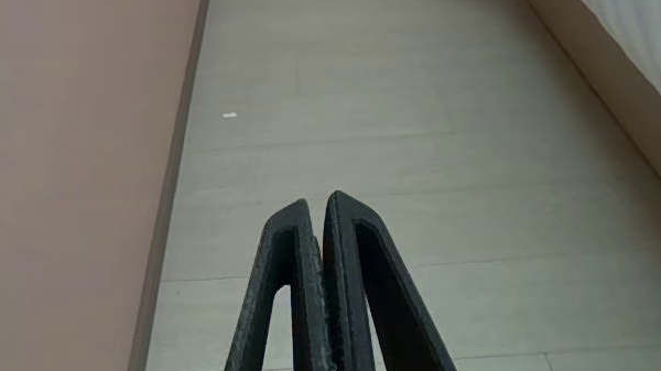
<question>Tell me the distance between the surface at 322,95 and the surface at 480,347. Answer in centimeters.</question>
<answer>76.4</answer>
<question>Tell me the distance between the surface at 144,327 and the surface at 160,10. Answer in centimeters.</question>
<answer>65.3</answer>
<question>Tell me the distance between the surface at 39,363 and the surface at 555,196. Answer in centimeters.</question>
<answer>91.9</answer>
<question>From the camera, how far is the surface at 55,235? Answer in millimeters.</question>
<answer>704</answer>
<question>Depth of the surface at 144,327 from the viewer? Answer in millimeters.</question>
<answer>996</answer>
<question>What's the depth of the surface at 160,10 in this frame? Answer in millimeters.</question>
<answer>1368</answer>
